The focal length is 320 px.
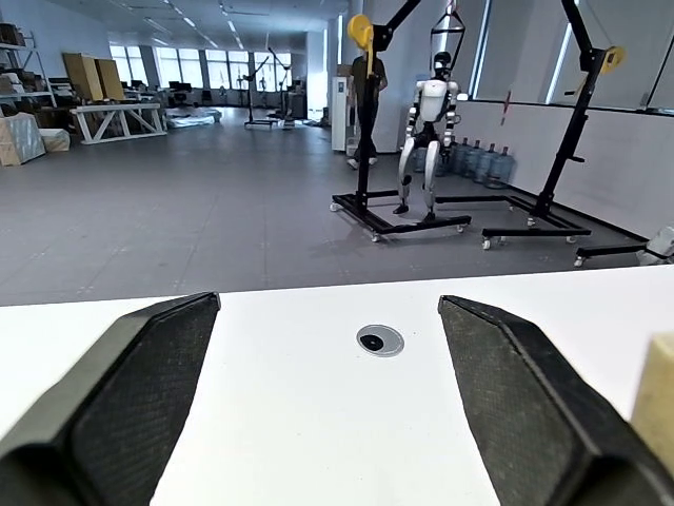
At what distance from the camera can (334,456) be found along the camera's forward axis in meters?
0.269

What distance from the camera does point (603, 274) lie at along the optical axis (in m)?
0.559

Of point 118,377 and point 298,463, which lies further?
point 298,463

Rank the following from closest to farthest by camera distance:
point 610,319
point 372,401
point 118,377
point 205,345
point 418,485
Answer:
point 118,377
point 205,345
point 418,485
point 372,401
point 610,319

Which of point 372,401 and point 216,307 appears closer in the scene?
point 216,307

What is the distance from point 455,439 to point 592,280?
433 mm

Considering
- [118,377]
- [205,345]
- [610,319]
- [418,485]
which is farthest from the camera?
[610,319]

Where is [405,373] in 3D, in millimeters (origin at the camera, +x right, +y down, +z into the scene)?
(76, 106, 349)

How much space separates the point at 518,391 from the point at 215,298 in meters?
0.083

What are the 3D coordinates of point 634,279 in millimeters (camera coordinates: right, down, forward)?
(510, 5, 547)

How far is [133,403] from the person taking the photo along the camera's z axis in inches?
2.38

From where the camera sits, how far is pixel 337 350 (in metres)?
0.378

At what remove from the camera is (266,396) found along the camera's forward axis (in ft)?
1.045

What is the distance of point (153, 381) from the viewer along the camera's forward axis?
67 mm

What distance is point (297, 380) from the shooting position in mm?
337

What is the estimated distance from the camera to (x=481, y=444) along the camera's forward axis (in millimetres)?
73

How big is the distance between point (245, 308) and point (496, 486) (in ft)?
1.339

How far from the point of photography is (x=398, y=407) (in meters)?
0.313

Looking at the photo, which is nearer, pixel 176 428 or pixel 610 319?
pixel 176 428

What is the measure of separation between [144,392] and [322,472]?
237mm

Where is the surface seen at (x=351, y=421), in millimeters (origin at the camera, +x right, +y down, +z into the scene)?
(13, 134, 299)

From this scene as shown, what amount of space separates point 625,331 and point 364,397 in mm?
375

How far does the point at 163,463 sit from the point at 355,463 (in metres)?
0.232
